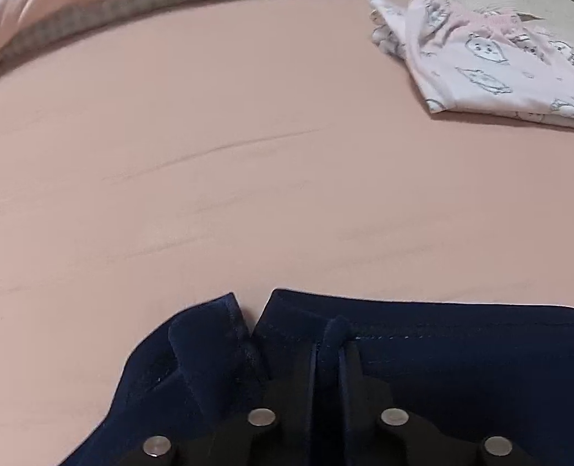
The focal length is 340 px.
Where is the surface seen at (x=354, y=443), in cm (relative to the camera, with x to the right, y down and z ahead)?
(1.4, 4.7, 6.4)

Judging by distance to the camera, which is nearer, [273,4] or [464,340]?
[464,340]

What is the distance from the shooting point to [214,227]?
0.516 ft

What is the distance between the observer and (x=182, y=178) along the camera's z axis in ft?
0.59

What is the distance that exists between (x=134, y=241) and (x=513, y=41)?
398mm

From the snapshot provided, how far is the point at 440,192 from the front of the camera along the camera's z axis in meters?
0.17

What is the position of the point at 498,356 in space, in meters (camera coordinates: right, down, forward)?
(0.079, 0.046, 0.104)

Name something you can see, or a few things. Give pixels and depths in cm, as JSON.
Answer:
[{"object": "navy garment", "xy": [468, 382], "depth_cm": 10.0}, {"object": "pink bed sheet", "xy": [275, 162], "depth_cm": 18.4}]

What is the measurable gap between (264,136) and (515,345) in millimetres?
173

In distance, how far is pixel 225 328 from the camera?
117 millimetres

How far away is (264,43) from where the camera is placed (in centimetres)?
29.7

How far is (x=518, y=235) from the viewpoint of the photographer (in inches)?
5.87

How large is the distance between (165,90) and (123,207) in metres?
0.13

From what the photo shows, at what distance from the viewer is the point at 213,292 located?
0.14 m

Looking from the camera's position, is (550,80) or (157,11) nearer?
(550,80)

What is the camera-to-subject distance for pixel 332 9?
38.2cm

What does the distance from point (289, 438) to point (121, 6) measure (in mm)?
607

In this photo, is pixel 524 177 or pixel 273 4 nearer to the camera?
pixel 524 177
